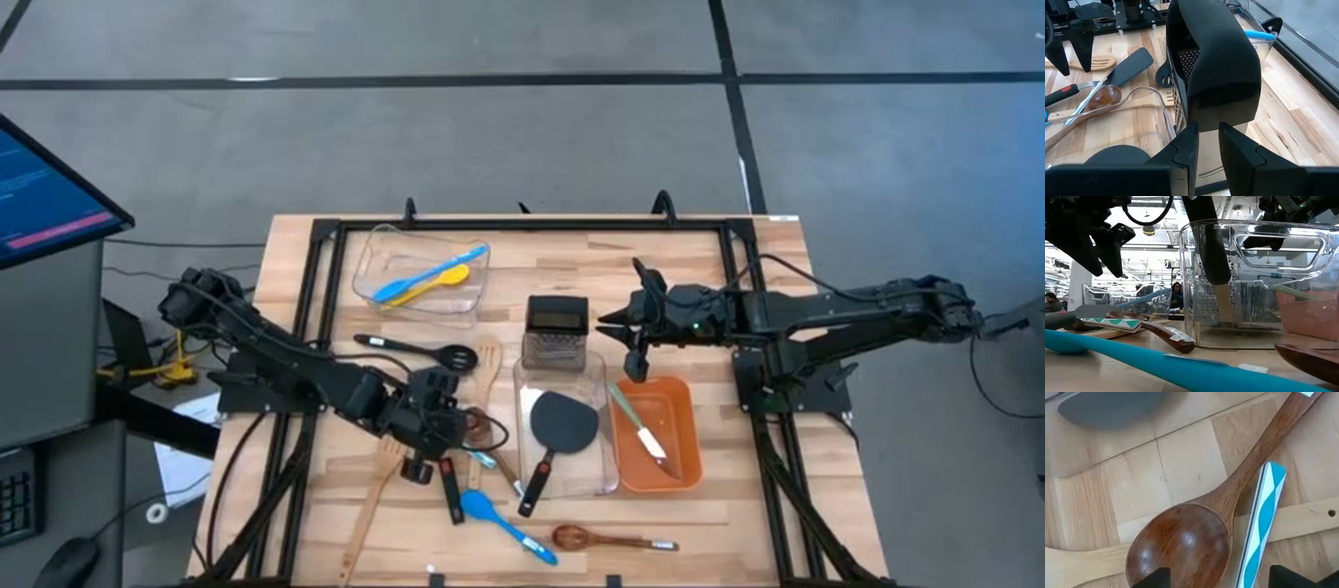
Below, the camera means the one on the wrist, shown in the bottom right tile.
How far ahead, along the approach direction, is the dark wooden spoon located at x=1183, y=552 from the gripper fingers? around 5.0 cm
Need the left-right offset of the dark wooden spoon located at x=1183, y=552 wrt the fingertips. left by 1.8 cm
